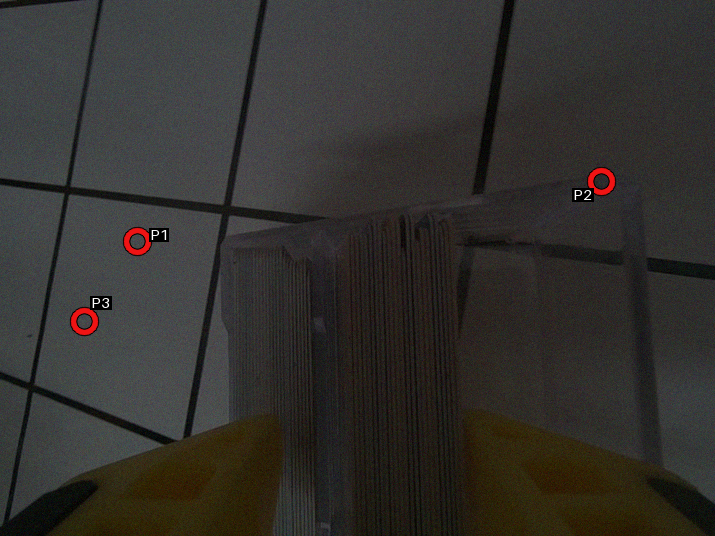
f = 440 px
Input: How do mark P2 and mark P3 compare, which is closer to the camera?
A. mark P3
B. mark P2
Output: B
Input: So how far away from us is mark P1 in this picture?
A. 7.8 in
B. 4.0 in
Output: A
